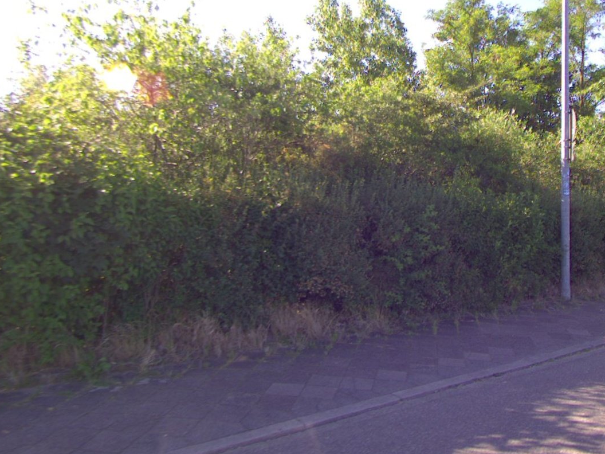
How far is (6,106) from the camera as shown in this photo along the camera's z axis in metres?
6.02

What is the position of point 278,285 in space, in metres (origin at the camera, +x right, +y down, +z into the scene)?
(-0.27, 0.65, 6.75)

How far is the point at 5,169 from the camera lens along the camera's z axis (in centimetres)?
560

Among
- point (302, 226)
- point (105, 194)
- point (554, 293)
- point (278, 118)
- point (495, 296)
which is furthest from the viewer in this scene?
point (554, 293)

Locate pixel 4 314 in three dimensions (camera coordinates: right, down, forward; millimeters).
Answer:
(-2597, 740, 5471)

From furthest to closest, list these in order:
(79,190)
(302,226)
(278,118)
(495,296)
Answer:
(495,296) > (278,118) > (302,226) > (79,190)

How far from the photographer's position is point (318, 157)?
343 inches

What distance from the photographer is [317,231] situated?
270 inches

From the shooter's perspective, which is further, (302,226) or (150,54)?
(302,226)

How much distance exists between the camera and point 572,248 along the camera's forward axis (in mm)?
9548

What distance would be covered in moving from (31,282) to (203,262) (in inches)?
63.4

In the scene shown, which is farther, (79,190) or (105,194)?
(79,190)

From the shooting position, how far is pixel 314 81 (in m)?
7.15

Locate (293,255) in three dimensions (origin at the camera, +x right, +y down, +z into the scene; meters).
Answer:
(-0.09, 0.33, 6.82)

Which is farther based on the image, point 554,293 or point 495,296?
point 554,293

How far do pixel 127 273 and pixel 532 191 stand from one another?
7.44 m

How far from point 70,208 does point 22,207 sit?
15.6 inches

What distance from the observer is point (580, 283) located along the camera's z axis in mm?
10102

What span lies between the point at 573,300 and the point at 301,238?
526cm

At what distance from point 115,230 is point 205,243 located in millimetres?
943

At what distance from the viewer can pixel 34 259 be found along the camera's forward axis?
5358 mm

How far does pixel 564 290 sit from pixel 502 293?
5.70 ft

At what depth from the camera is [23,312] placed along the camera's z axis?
5.39 meters
